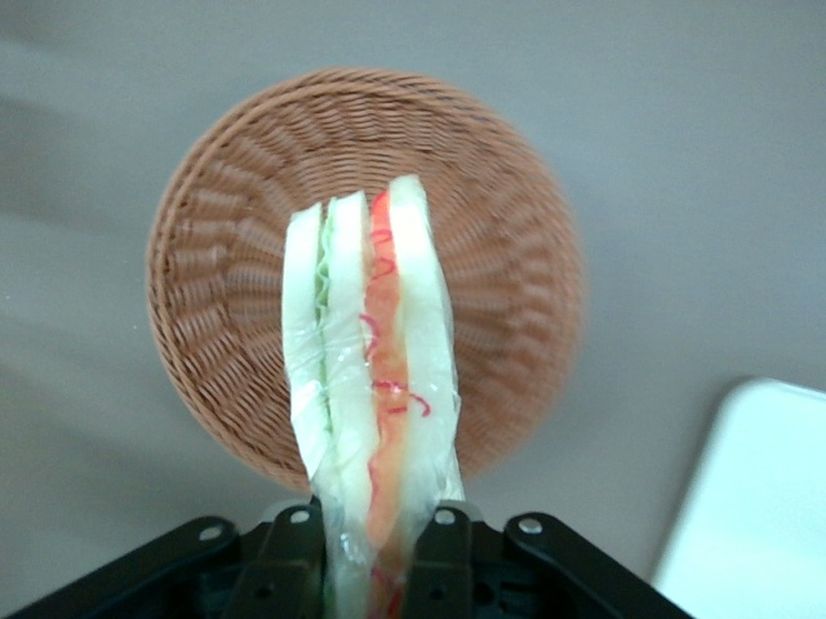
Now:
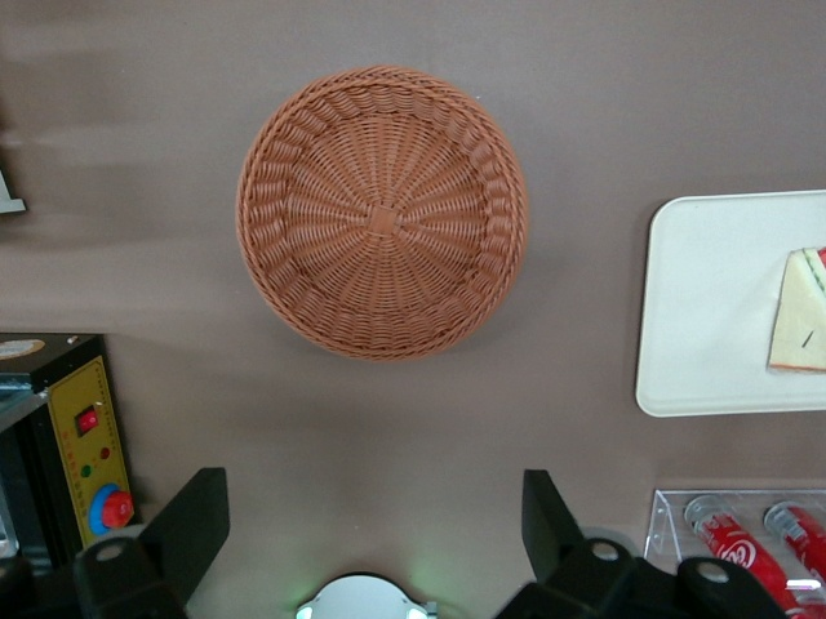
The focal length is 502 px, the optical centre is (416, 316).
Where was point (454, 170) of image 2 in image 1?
[483, 256]
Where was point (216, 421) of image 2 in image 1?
[44, 494]
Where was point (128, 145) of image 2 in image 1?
[40, 78]
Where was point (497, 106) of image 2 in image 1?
[566, 188]
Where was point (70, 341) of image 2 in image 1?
out of view
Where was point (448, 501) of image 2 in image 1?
out of view
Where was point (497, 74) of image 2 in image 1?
[579, 146]
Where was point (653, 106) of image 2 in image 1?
[769, 252]
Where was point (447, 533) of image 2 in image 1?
out of view
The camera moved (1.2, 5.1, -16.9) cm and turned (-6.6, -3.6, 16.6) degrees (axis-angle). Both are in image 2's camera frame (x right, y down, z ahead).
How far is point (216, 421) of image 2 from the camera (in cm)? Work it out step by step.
In image 1: (44, 494)
Lens distortion: small
With the camera's turn undone = (44, 494) rotated by (6.6, 3.6, -16.6) degrees = (157, 512)
Disparity in y = 512 - 421 = 91 px
Pixels from centre = 512 - 316 = 196 px
Depth = (focal length × move down - pixels from centre × move ahead) / disparity = (502 × 5.1 - 196 × (-16.9)) / 91 = (2560.2 - (-3312.4)) / 91 = 5872.6 / 91 = 64.5 cm
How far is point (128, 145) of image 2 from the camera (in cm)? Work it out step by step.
In image 1: (40, 78)
Lens distortion: small
With the camera's turn undone = (40, 78) rotated by (6.6, 3.6, -16.6) degrees = (11, 134)
Disparity in x = 11 - 128 = -117 px
Pixels from centre = 11 - 416 = -405 px
Depth = (focal length × move right - pixels from centre × move ahead) / disparity = (502 × 1.2 - (-405) × (-16.9)) / (-117) = (602.4 - 6844.5) / (-117) = -6242.1 / (-117) = 53.4 cm
